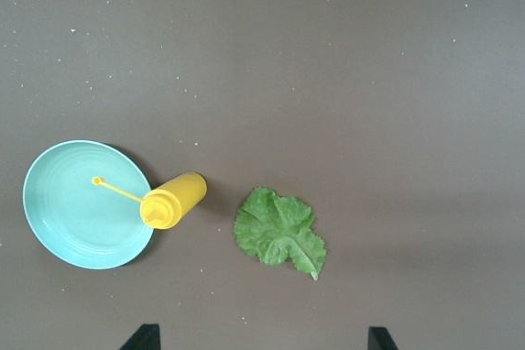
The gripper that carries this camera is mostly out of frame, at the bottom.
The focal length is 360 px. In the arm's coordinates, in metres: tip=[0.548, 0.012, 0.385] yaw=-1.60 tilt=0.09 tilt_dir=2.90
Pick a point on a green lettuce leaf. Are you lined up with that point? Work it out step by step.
Green lettuce leaf: at (273, 232)
Going straight down, the gripper lands at: (286, 193)
Gap right in the picture ≈ -0.020 m
Gap up in the picture ≈ -0.059 m
Picture right, in the arm's axes = (cos(yaw), sin(yaw)) = (cos(-1.60), sin(-1.60)) = (-0.029, -1.000)
Picture up, in the arm's axes = (-sin(yaw), cos(yaw)) = (1.000, -0.029)
Move = gap right × picture right + gap up × picture up = -0.020 × (-0.029, -1.000) + (-0.059) × (1.000, -0.029) = (-0.058, 0.022) m
Goal = tip + move = (0.548, 0.012) + (-0.058, 0.022) = (0.490, 0.034) m
Distance to move = √((-0.058)² + 0.022²) = 0.062 m
Lined up (within 0.02 m)? 0.062 ≥ 0.02, so no
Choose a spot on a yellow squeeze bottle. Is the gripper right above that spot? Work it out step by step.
Yellow squeeze bottle: at (165, 204)
Going straight down, the gripper lands at: (286, 193)
Gap right in the picture ≈ -0.131 m
Gap up in the picture ≈ 0.014 m (measured parallel to the ground, though from here the point appears below the landing spot)
Picture right, in the arm's axes = (cos(yaw), sin(yaw)) = (cos(-1.60), sin(-1.60)) = (-0.029, -1.000)
Picture up, in the arm's axes = (-sin(yaw), cos(yaw)) = (1.000, -0.029)
Move = gap right × picture right + gap up × picture up = -0.131 × (-0.029, -1.000) + 0.014 × (1.000, -0.029) = (0.018, 0.131) m
Goal = tip + move = (0.548, 0.012) + (0.018, 0.131) = (0.566, 0.143) m
Distance to move = √(0.018² + 0.131²) = 0.132 m
Lined up (within 0.02 m)? 0.132 ≥ 0.02, so no
